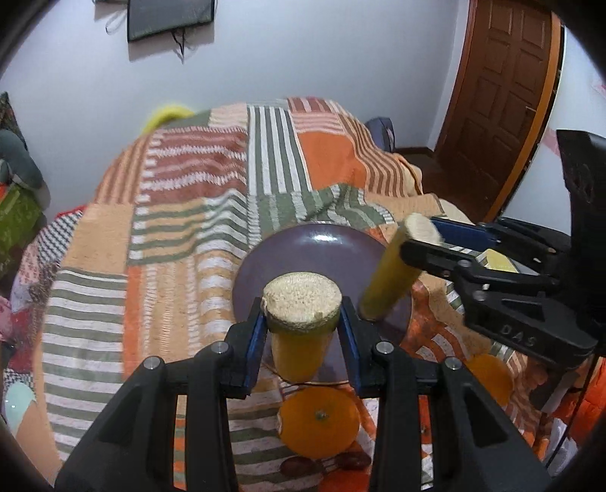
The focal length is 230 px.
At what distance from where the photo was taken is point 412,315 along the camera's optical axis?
21.6 cm

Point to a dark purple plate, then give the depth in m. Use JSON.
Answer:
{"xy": [303, 250], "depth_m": 0.278}

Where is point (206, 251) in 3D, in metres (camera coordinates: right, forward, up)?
(-0.111, 0.252, -0.008)

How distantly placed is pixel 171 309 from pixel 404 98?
1.92 m

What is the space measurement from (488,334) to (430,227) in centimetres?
9.6

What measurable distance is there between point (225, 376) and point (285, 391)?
0.473 ft

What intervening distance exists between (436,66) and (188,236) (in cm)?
212.6

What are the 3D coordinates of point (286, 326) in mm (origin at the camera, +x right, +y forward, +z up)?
(-7, 95, -35)

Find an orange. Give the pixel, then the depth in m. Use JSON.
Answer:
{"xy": [318, 424], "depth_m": 0.127}

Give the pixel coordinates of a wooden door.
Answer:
(504, 95)

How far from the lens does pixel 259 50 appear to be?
0.84 m

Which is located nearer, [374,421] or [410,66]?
[374,421]

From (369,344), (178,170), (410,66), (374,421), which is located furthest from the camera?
(410,66)

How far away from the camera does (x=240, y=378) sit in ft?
0.21

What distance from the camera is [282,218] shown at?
33.8 centimetres

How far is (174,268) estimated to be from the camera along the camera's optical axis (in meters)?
0.27

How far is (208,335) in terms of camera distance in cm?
19.7

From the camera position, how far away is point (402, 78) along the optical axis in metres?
1.26

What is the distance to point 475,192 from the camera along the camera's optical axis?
5.244 feet
